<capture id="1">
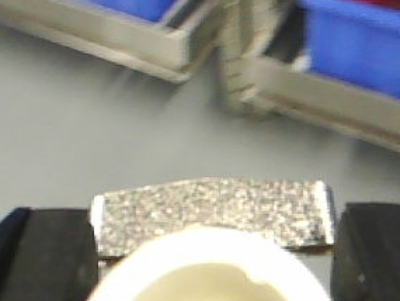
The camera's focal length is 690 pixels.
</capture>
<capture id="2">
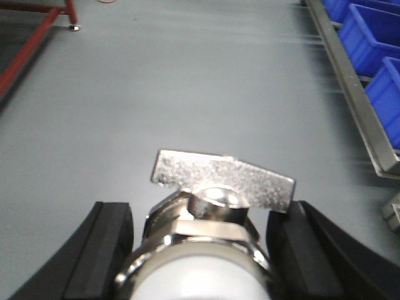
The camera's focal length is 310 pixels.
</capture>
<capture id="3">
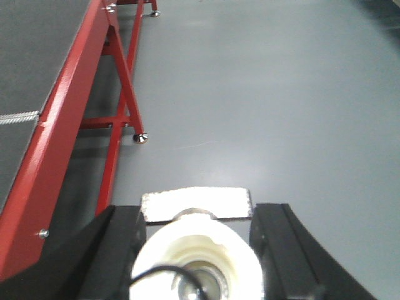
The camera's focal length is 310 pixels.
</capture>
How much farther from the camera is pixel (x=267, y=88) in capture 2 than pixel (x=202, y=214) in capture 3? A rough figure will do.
1.7 metres
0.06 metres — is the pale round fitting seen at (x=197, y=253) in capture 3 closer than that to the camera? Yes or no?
no
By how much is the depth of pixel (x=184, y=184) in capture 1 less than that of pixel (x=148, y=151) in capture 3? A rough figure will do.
1.4 metres
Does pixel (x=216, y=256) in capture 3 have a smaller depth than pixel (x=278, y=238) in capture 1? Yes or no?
yes
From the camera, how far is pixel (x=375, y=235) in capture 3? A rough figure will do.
1.2 metres
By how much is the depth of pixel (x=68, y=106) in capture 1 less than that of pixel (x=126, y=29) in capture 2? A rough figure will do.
0.6 metres
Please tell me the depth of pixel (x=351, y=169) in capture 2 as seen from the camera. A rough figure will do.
1.5 metres
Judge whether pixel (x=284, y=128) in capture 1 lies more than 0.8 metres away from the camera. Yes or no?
yes
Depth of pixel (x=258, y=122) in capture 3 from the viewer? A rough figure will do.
1.6 metres
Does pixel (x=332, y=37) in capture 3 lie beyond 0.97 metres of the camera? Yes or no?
yes
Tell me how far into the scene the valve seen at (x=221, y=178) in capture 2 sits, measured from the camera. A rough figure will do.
0.1 metres
